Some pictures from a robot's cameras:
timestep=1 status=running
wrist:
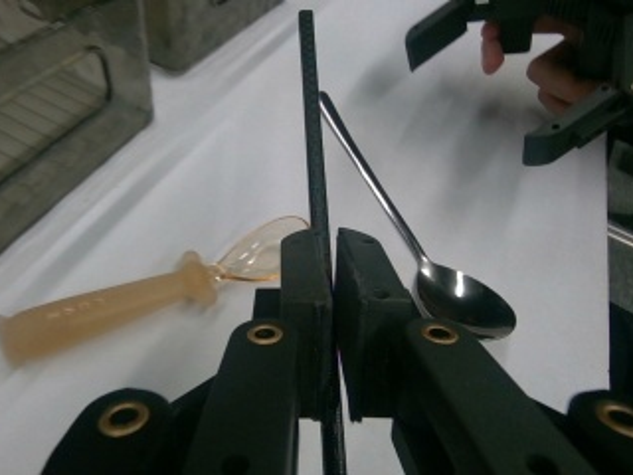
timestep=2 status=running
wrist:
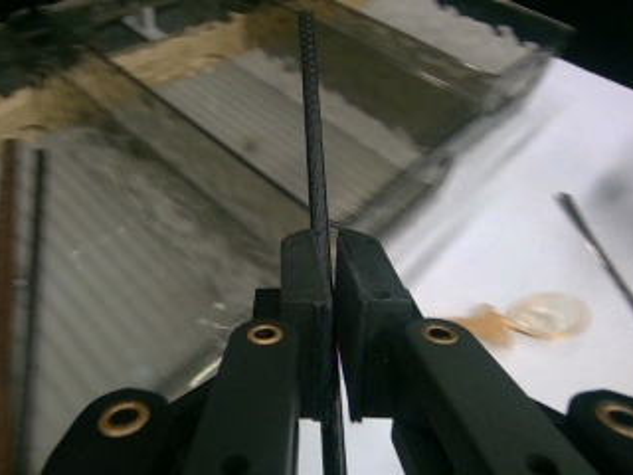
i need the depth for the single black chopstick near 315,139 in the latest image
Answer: Looks like 0.128 meters.
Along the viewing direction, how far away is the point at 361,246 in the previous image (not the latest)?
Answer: Roughly 0.098 meters from the viewpoint.
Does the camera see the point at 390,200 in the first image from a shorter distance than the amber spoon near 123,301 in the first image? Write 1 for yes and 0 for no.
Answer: 0
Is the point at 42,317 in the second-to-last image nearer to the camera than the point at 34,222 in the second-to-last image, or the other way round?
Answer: The nearer one is the point at 42,317 in the second-to-last image.
